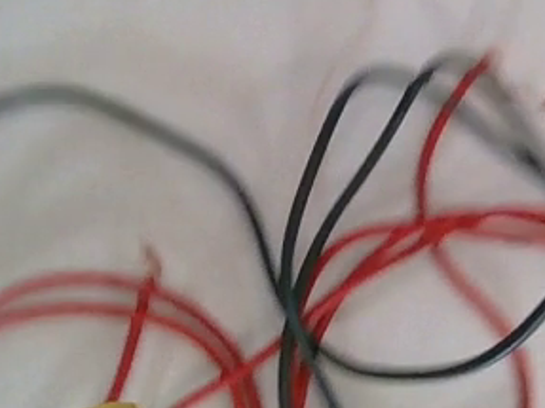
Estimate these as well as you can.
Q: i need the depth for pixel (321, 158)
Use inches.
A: 8.7 in
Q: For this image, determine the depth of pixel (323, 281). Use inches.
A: 8.4 in
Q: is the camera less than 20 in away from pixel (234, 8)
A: yes
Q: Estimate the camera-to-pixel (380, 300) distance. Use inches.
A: 8.4 in
